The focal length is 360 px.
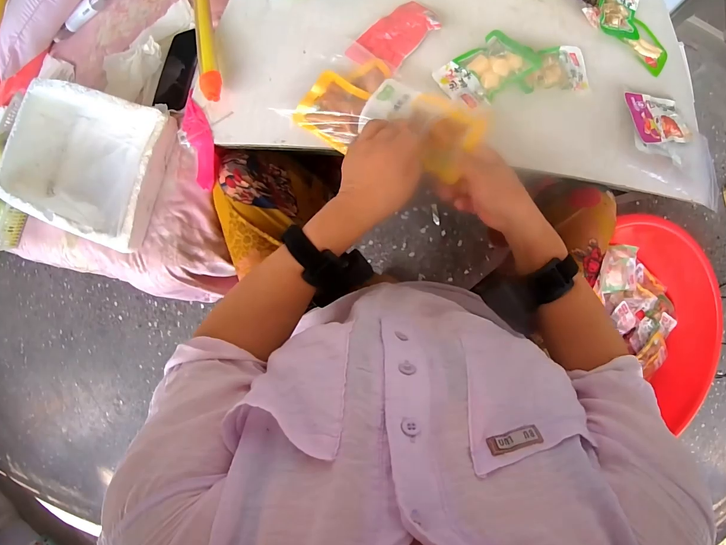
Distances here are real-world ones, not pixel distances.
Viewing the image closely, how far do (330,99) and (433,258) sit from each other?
53.4 centimetres

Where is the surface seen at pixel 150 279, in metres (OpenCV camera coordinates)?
(-0.335, 0.017, 0.499)

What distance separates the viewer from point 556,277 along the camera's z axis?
0.321m

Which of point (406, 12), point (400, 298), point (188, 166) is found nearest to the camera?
point (400, 298)

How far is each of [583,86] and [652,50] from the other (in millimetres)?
193

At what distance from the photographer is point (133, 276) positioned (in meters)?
0.500

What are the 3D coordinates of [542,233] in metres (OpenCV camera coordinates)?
(0.174, -0.036, 0.320)

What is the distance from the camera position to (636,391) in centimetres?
24.5

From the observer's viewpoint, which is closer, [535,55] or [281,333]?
[281,333]

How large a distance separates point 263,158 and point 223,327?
11.01 inches

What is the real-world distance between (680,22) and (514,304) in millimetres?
1508

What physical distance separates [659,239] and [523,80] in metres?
0.761

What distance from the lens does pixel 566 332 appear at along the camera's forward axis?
325 mm

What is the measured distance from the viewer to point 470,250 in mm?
876

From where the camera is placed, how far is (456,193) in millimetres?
384

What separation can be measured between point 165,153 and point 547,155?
0.546 meters

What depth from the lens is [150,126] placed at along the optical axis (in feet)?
1.467

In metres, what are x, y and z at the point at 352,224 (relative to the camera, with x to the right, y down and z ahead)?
(-0.010, -0.045, 0.343)

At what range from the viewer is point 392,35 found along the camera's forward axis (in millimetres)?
407

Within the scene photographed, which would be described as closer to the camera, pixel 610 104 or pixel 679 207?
pixel 610 104

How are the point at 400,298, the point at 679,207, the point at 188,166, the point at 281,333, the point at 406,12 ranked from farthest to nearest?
the point at 679,207
the point at 188,166
the point at 406,12
the point at 400,298
the point at 281,333

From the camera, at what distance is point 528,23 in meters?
0.399
